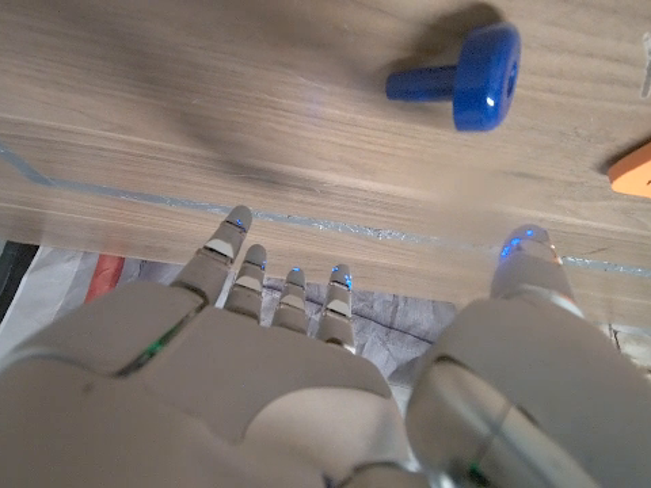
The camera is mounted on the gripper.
Distance of the surface at (592, 307) from the lens? In cm, please. Answer in JSON. -> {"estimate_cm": 50.5}
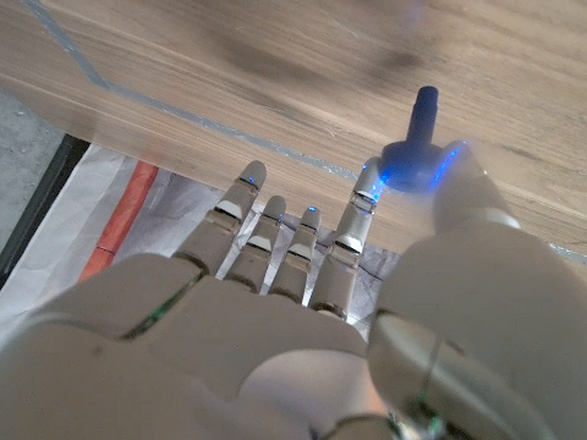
Distance of the surface at (37, 60) from the lens? In cm, please. Answer in JSON. -> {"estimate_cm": 29.5}
